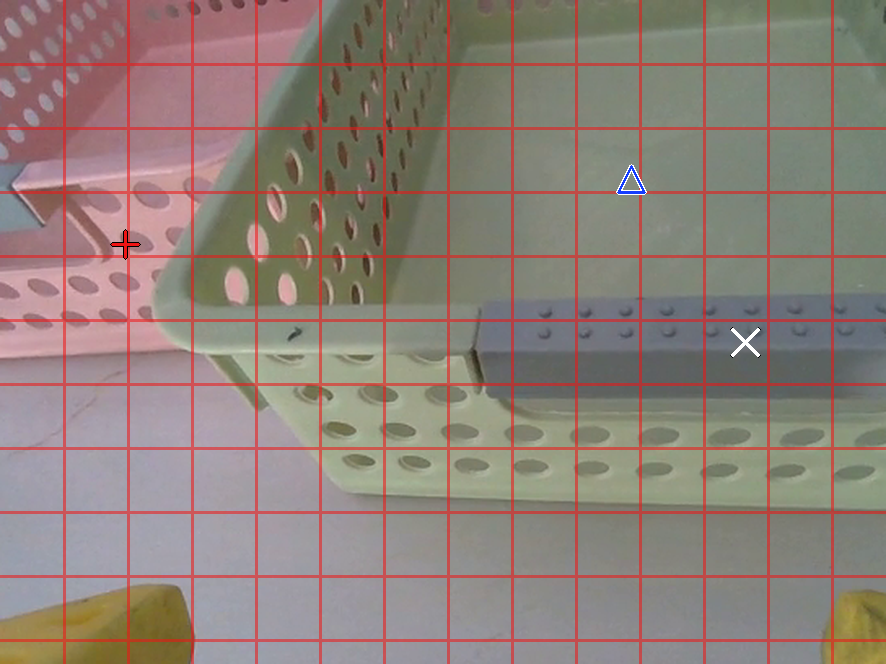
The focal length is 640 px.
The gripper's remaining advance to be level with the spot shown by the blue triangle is 19.0 cm.
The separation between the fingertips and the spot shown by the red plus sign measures 16.1 cm.
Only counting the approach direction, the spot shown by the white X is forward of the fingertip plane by 2.1 cm.
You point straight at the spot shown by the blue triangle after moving 4.9 cm right and 3.4 cm up.
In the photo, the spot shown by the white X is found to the right of the gripper.
